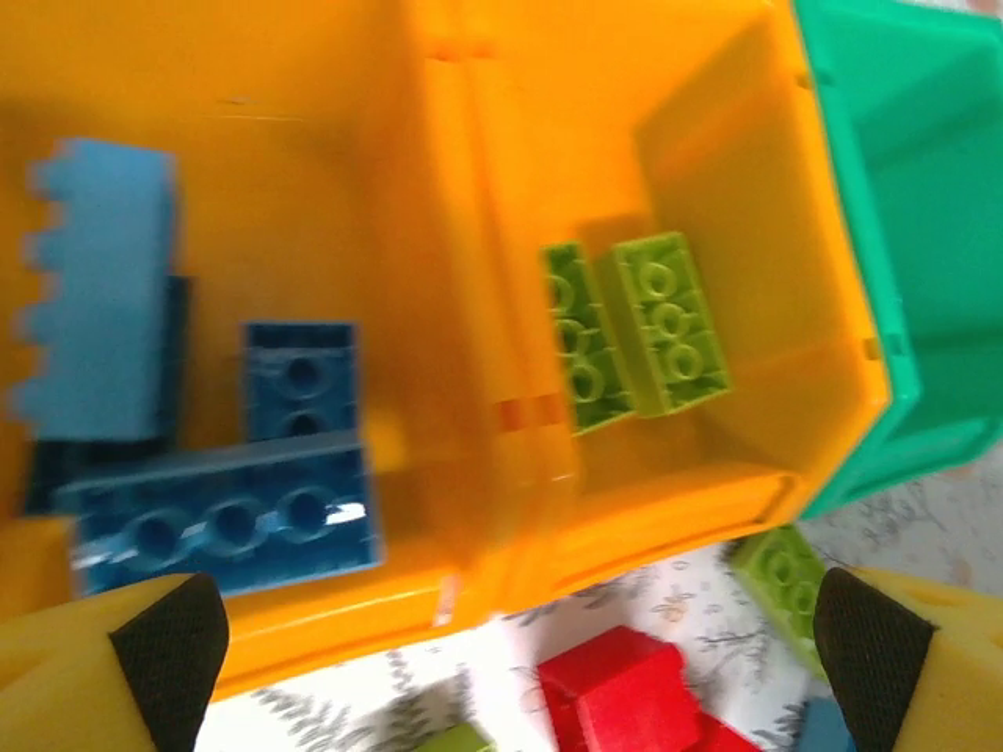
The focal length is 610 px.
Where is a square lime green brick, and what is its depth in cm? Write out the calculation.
Location: (649, 281)
Endpoints: (637, 240), (687, 407)
Size in the image = sqrt((687 - 637)^2 + (407 - 240)^2) = 174 px
Actual size: about 6.4 cm
Depth = focal length * actual size / size in the image = 610 * 6.4 / 174 = 22.4 cm
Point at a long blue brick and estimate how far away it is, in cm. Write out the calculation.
Location: (262, 516)
Endpoints: (208, 451), (230, 594)
Size in the image = sqrt((230 - 208)^2 + (594 - 451)^2) = 145 px
Actual size: about 3.3 cm
Depth = focal length * actual size / size in the image = 610 * 3.3 / 145 = 13.9 cm
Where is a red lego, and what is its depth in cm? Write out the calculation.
Location: (618, 696)
Endpoints: (543, 689), (687, 689)
Size in the image = 687 - 543 = 144 px
Actual size: about 4.7 cm
Depth = focal length * actual size / size in the image = 610 * 4.7 / 144 = 19.9 cm
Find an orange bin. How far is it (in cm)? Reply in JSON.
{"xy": [635, 118], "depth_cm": 24.3}
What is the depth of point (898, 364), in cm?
18.6
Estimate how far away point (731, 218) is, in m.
0.218
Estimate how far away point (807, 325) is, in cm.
19.6
